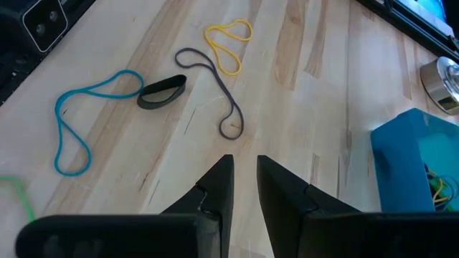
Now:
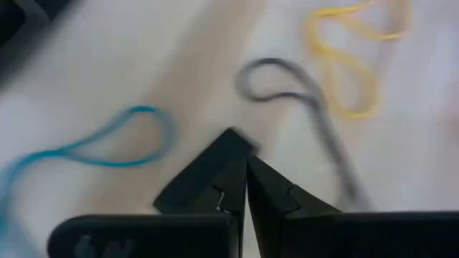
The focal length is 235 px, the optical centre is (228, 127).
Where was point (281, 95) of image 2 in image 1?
[194, 65]
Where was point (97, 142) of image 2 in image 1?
[104, 85]
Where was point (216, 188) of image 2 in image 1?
on the gripper
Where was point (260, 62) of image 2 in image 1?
[183, 50]
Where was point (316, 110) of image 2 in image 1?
[212, 71]
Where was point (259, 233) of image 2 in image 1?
on the gripper
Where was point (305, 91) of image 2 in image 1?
[206, 63]
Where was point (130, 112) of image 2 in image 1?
[119, 72]
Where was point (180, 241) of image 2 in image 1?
on the gripper
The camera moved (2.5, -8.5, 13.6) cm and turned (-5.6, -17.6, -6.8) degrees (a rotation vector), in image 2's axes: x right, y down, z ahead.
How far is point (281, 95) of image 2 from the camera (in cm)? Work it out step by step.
In image 1: (194, 65)
Lens distortion: small
Without the rotation = (194, 65) rotated by (5.6, 17.6, 6.8) degrees = (276, 40)
Shift in y = 40 - 95 = -55 px
Pixels from centre = 40 - 127 = -87 px
Depth = (focal length * move down - pixels from centre * move ahead) / shift = (235 * (-8.5) - (-87) * 13.6) / (-55) = (-1997.5 - (-1183.2)) / (-55) = -814.3 / (-55) = 14.8 cm
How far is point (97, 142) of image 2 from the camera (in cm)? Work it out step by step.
In image 1: (104, 85)
Lens distortion: small
Without the rotation = (104, 85) rotated by (5.6, 17.6, 6.8) degrees = (190, 57)
Shift in x = 190 - 97 = 93 px
Pixels from centre = 190 - 228 = -38 px
Depth = (focal length * move right - pixels from centre * move ahead) / shift = (235 * 2.5 - (-38) * 13.6) / 93 = (587.5 - (-516.8)) / 93 = 1104.3 / 93 = 11.9 cm
